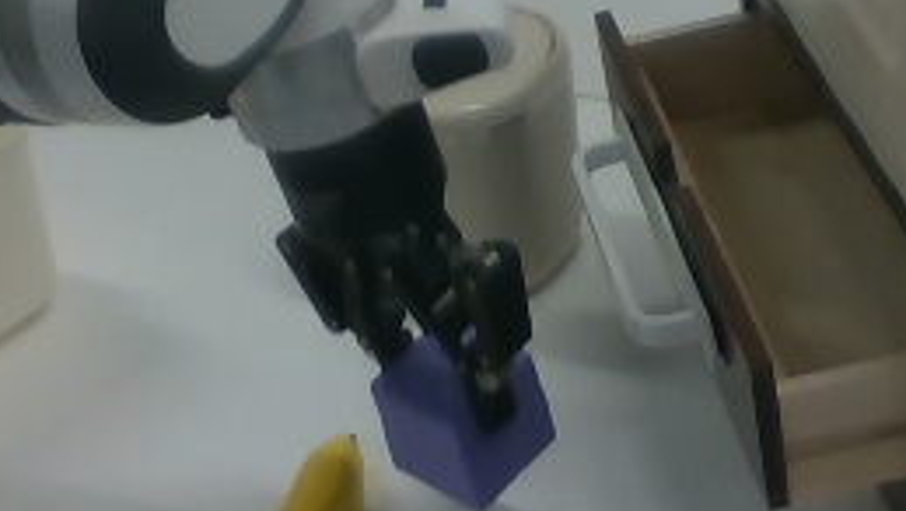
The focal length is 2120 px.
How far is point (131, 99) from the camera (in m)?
0.805
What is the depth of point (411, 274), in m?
0.968
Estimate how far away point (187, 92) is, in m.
0.815
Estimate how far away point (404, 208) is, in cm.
93.9
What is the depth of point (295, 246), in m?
1.017
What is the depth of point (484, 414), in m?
1.001
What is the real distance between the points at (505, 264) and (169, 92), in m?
0.198
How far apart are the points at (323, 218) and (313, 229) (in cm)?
1.1
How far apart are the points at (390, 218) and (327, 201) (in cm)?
2.9
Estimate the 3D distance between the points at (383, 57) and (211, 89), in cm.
9.8
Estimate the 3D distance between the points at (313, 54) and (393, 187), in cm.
7.8
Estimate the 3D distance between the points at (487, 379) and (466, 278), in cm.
7.0
